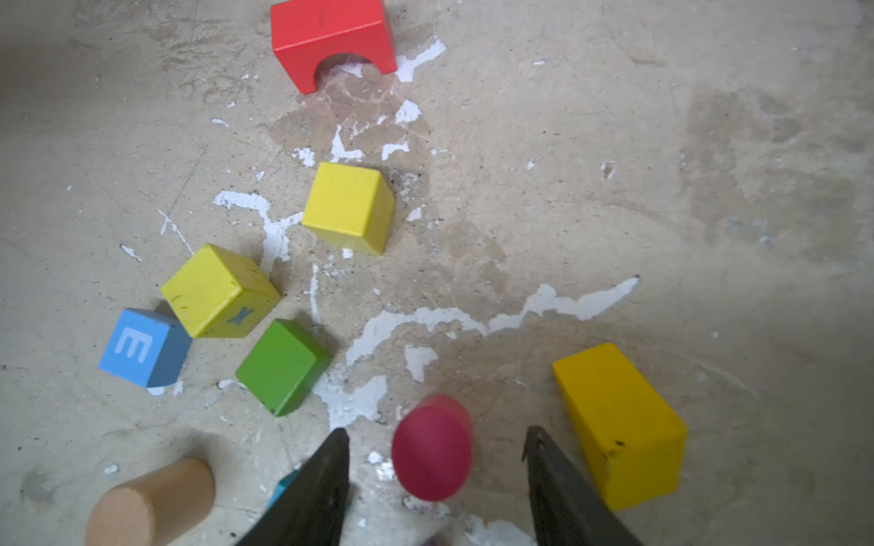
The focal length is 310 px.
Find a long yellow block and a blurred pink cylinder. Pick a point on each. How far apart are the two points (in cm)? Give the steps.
Long yellow block: pixel (619, 426), depth ≈ 10.9 cm
Blurred pink cylinder: pixel (433, 449), depth ≈ 10.6 cm
Offset in the image plane ≈ 6.7 cm
Depth offset = 10.9 - 10.6 = 0.3 cm
Distance = √(offset in the image plane² + depth offset²) = √(6.7² + 0.3²) = 6.7 cm
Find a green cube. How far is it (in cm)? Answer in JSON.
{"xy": [283, 366], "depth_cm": 13.8}
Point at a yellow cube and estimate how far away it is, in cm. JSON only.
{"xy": [349, 208], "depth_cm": 13.5}
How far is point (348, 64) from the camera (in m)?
0.188
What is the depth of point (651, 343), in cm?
13.6
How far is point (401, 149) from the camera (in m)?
0.172
